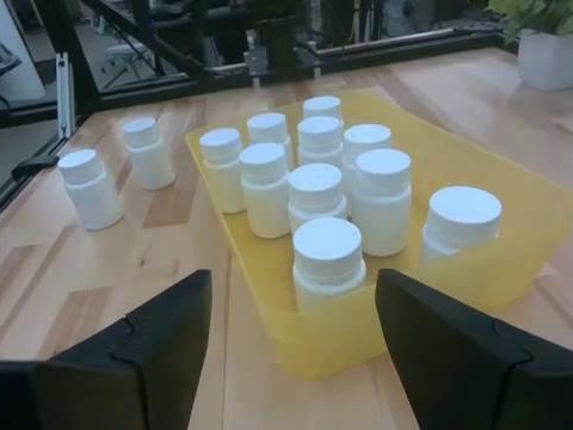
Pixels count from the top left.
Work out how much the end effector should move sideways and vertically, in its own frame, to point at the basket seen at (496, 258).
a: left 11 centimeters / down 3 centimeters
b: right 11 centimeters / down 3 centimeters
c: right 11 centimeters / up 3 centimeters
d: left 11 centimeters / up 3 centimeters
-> b
